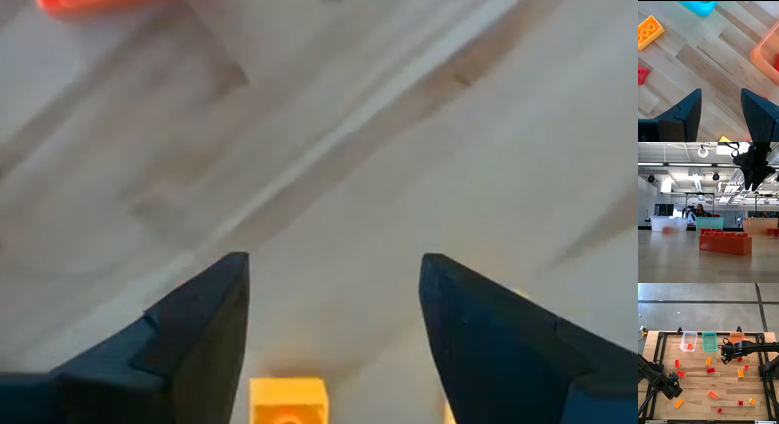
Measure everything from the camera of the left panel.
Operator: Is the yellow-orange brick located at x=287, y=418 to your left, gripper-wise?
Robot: yes
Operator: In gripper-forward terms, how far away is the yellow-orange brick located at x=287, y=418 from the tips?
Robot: around 6.7 cm
